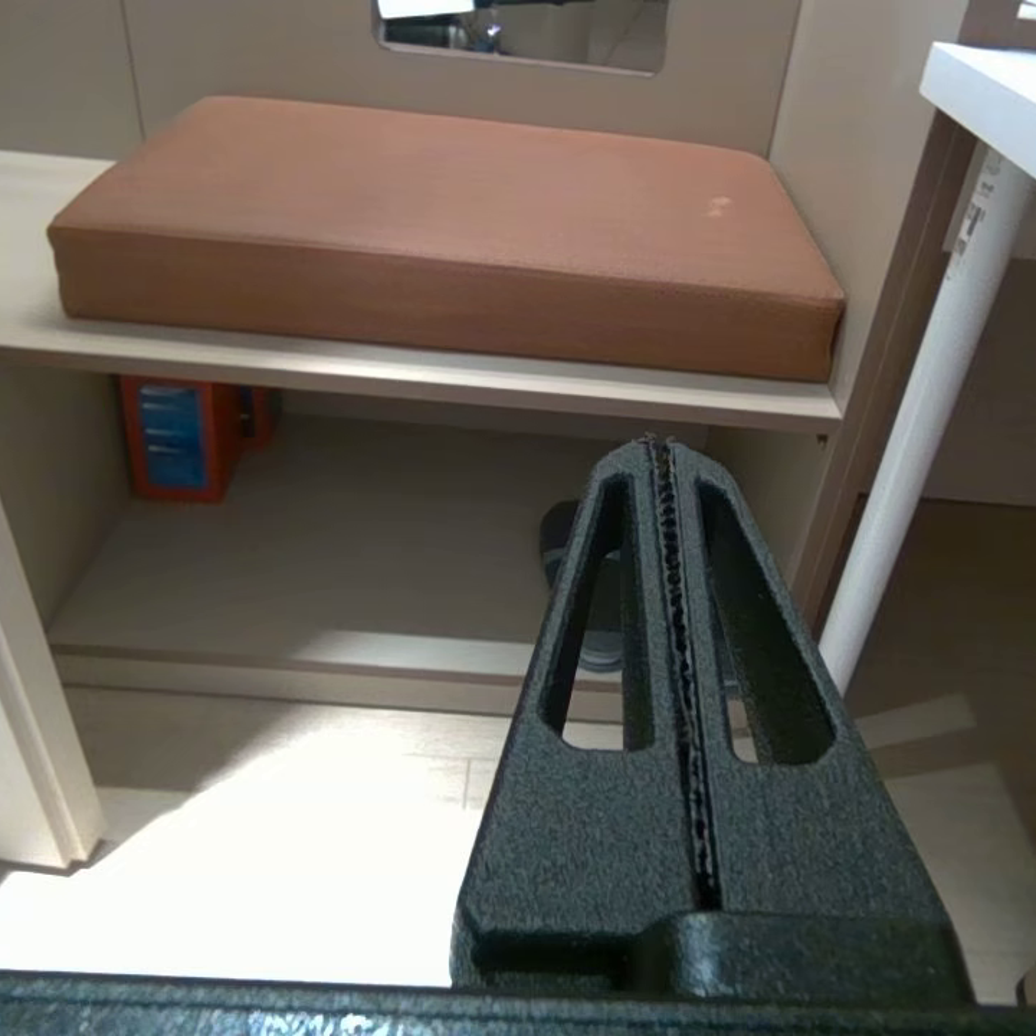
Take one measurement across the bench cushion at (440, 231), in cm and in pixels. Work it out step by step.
Real span ≈ 66.0 cm
Opposite edges: (75, 199), (826, 266)
Apparent span = sqrt((826 - 75)^2 + (266 - 199)^2) = 754 px
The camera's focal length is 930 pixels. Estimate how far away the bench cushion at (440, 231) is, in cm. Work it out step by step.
Distance from the camera = focal length * real span / apparent span = 930 * 66.0 / 754 = 81.4 cm
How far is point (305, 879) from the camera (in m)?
0.880
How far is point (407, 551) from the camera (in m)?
1.155
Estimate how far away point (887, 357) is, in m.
0.762
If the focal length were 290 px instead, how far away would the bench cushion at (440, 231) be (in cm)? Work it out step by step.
Distance from the camera = focal length * real span / apparent span = 290 * 66.0 / 754 = 25.4 cm
